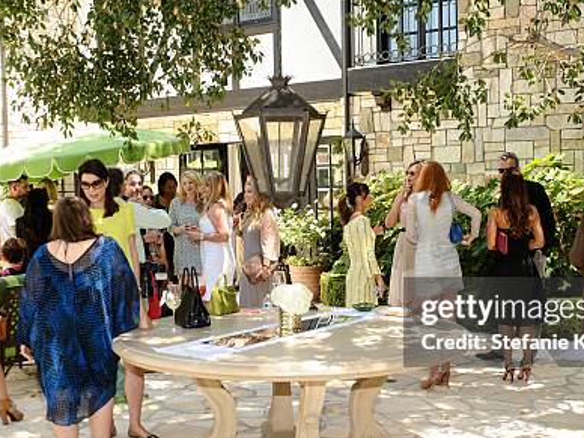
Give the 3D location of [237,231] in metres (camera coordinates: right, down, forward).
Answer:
(-0.56, 0.12, 8.32)

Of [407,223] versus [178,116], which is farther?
[178,116]

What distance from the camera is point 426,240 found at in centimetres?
616

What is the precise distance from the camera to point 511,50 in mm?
9836

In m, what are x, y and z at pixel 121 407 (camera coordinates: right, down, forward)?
(-1.27, 1.40, 6.02)

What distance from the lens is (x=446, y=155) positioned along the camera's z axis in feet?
34.4

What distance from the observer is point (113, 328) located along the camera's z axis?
4518mm

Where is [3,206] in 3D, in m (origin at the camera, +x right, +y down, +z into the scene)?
(-3.32, -0.14, 9.41)

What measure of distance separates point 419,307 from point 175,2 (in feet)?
9.73

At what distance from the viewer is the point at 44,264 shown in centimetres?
434

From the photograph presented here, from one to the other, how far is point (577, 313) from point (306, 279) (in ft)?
12.2

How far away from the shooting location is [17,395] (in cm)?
647

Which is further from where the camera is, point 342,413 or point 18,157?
point 18,157

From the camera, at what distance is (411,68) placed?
11163 millimetres

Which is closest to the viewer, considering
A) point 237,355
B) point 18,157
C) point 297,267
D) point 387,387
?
point 237,355

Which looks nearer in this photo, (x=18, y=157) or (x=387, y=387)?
(x=387, y=387)

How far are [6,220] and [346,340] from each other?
235 inches

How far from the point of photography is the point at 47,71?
636 cm

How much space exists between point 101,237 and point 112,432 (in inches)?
54.7

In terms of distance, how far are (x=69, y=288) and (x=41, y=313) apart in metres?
0.21

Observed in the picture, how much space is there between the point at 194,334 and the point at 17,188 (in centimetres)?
464

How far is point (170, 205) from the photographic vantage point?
769 centimetres

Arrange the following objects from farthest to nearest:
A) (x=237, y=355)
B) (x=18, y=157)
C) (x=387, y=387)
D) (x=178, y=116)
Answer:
1. (x=178, y=116)
2. (x=18, y=157)
3. (x=387, y=387)
4. (x=237, y=355)
